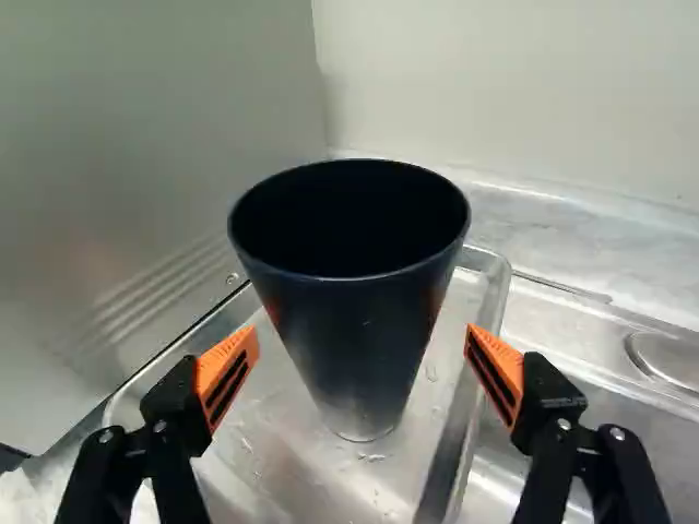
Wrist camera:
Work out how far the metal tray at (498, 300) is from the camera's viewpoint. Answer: I'd estimate 246 millimeters.
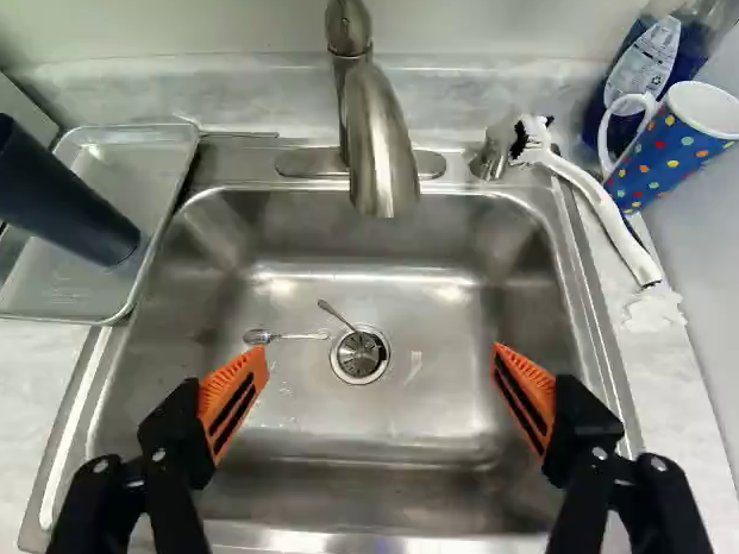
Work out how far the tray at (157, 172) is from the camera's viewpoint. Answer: I'd estimate 442 millimeters.
